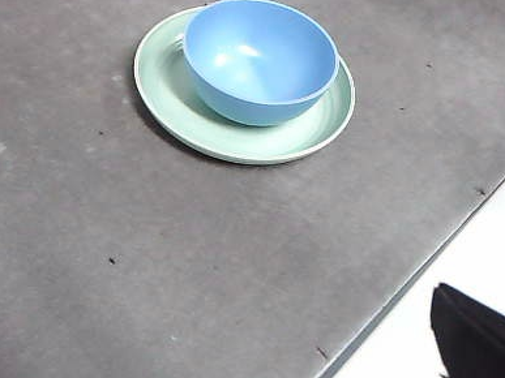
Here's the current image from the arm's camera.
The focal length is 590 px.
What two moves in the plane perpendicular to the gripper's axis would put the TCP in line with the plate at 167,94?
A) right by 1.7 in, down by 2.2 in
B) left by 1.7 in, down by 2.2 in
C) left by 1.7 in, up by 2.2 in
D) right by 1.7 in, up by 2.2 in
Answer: B) left by 1.7 in, down by 2.2 in
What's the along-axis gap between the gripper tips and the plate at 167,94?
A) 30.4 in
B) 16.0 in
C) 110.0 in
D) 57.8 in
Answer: B) 16.0 in
